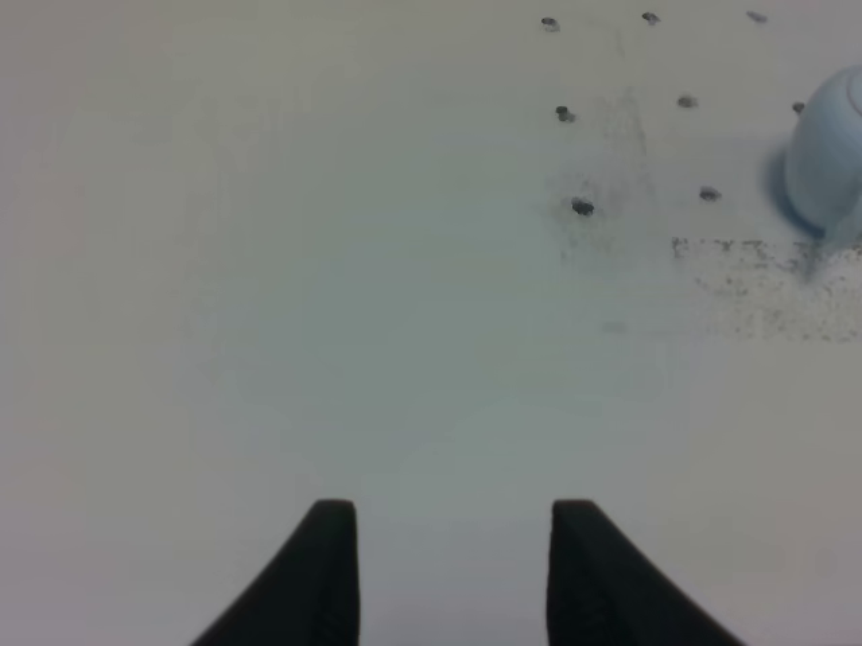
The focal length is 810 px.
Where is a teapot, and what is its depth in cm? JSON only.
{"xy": [830, 159], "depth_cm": 39.2}
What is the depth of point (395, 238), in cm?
40.1
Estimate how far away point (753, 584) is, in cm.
32.2
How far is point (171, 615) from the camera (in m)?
0.298
